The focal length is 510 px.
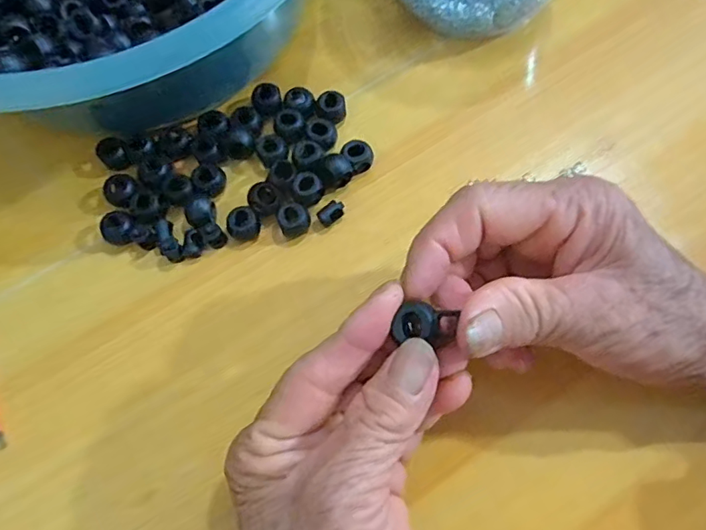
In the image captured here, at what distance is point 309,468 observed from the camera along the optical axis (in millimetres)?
167

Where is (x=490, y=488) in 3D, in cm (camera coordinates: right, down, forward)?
(6.2, 10.0, 22.2)

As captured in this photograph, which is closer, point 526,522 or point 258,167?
point 526,522

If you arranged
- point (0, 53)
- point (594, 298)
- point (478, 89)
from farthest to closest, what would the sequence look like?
point (478, 89), point (0, 53), point (594, 298)

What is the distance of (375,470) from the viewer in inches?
6.27

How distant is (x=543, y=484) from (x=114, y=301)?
0.22 meters

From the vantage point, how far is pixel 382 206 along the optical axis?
0.27 meters

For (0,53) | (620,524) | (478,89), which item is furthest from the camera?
(478,89)

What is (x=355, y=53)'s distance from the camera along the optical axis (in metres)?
0.31

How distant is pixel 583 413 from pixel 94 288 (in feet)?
0.82

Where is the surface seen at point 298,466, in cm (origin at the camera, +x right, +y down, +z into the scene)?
(-1.8, 6.8, 17.2)

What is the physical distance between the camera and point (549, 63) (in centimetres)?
29.8

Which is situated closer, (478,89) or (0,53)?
(0,53)

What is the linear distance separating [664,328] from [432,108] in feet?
0.58

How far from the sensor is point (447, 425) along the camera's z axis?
9.11 inches

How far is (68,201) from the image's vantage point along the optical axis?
28.8cm

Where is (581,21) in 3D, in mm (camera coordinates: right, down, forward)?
(139, -148, 303)

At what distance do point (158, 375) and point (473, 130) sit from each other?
211mm

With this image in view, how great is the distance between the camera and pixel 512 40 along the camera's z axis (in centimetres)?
30.3

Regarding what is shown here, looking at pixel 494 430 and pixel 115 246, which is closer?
pixel 494 430

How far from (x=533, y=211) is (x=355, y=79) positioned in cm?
16.5

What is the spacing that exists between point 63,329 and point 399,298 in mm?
182

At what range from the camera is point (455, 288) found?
0.19 meters
